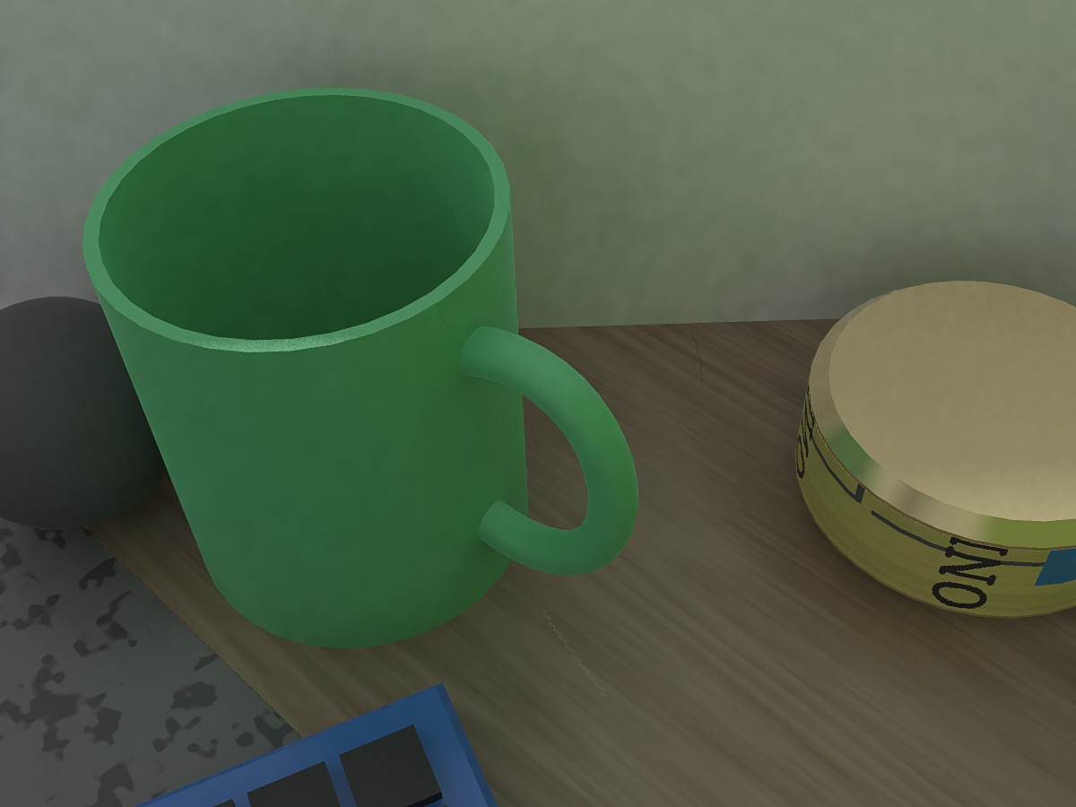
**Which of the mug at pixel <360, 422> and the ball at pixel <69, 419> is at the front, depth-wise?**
The mug

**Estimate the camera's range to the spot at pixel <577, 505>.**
About 30.4 centimetres

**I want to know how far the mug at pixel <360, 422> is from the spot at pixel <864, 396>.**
About 12.2 centimetres

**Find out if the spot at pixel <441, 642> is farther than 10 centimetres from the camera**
Yes

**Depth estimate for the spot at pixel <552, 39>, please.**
About 28.1 centimetres

